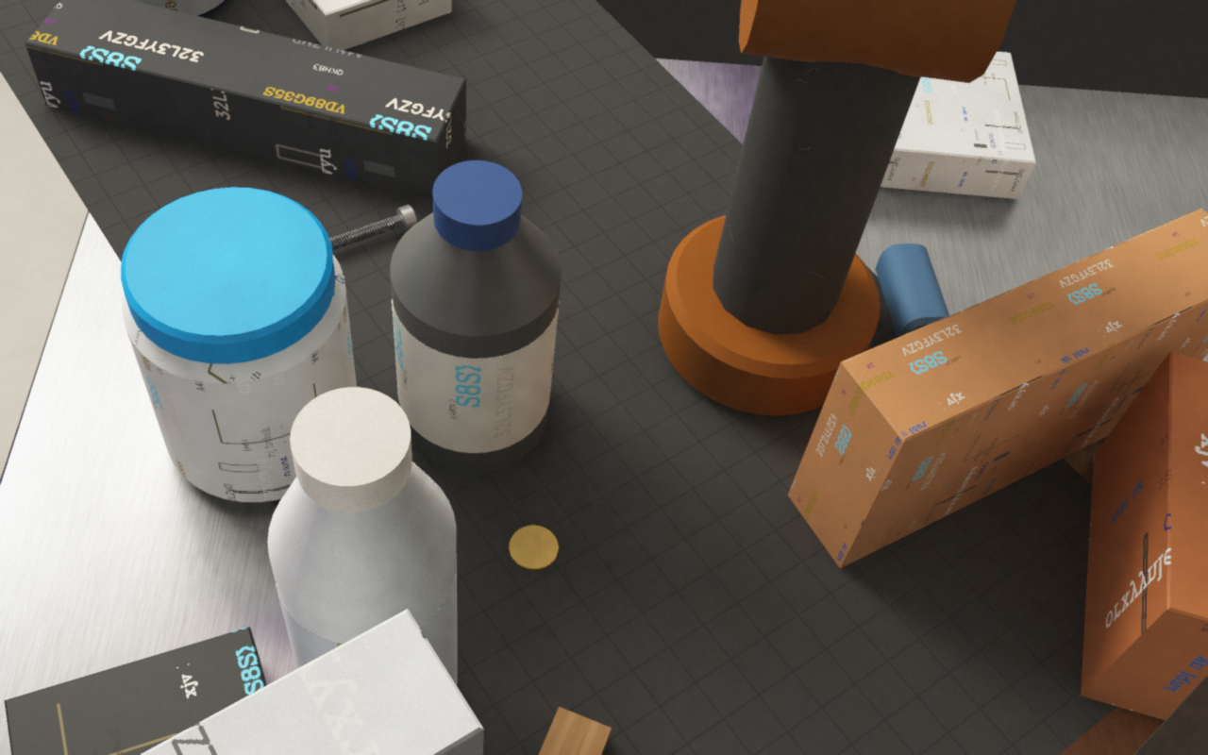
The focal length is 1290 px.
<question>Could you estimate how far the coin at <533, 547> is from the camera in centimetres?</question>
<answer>About 50.0cm.</answer>
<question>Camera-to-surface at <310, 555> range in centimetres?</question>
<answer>About 34.4cm.</answer>
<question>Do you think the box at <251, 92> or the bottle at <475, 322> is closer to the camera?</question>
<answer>The bottle.</answer>
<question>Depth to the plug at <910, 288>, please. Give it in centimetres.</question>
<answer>About 57.0cm.</answer>
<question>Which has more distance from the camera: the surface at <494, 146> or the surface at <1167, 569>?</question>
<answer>The surface at <494, 146>.</answer>
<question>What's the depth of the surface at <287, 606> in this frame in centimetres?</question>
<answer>About 36.7cm.</answer>
